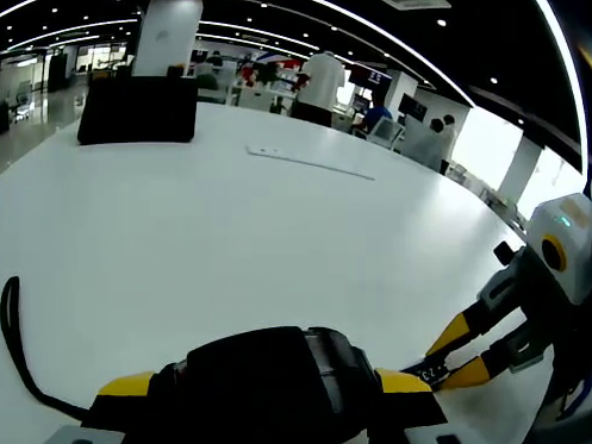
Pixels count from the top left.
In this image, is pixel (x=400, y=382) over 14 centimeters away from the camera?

No.

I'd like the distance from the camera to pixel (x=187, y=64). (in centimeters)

409.9 centimeters.

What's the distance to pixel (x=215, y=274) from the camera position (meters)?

0.187 meters.

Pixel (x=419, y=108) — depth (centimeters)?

388.4 centimeters.

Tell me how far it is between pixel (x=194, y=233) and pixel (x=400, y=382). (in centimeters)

20.2 centimeters.

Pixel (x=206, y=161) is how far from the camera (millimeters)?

366 millimeters.

